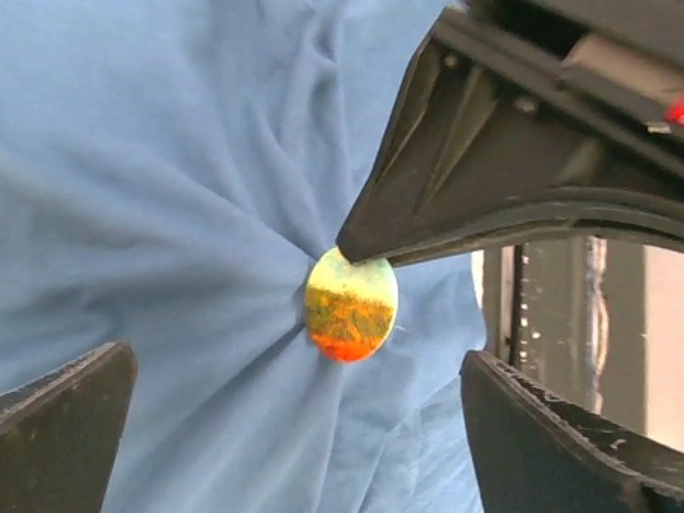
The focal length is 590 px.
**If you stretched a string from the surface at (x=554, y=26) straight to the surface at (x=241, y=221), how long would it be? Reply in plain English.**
It's about 190 mm.

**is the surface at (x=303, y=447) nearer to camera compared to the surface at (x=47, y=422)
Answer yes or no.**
No.

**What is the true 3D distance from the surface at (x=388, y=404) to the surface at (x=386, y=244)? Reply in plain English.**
164 mm or so.

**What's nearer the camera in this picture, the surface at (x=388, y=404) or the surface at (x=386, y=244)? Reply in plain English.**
The surface at (x=386, y=244) is nearer.

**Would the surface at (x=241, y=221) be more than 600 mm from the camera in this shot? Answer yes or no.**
No.

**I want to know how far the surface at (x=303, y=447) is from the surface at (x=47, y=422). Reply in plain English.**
The distance is about 222 mm.

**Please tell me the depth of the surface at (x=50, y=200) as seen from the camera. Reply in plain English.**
Looks like 269 mm.

